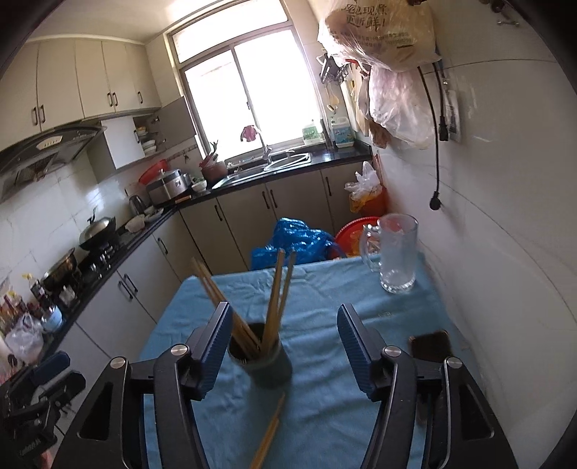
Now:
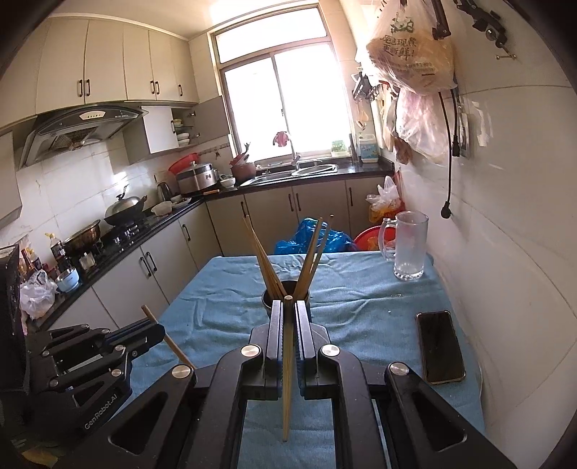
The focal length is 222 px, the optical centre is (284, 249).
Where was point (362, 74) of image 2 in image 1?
[328, 55]
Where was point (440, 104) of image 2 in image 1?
[421, 80]
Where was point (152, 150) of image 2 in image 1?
[117, 166]
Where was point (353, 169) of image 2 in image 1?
[329, 156]
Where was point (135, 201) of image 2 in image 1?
[107, 222]
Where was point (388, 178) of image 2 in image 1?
[366, 163]
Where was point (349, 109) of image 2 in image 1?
[318, 93]
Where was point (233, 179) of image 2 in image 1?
[204, 182]
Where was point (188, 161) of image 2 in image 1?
[157, 169]
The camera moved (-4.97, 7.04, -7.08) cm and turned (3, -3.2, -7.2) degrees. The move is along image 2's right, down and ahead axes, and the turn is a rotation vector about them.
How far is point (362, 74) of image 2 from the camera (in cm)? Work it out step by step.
Same point in image 1: (328, 55)
Lens distortion: too large to triangulate
Depth by eye ≈ 92.8 cm
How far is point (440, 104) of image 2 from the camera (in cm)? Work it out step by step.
Same point in image 1: (421, 80)
Lens distortion: too large to triangulate
Depth by eye ≈ 41.0 cm
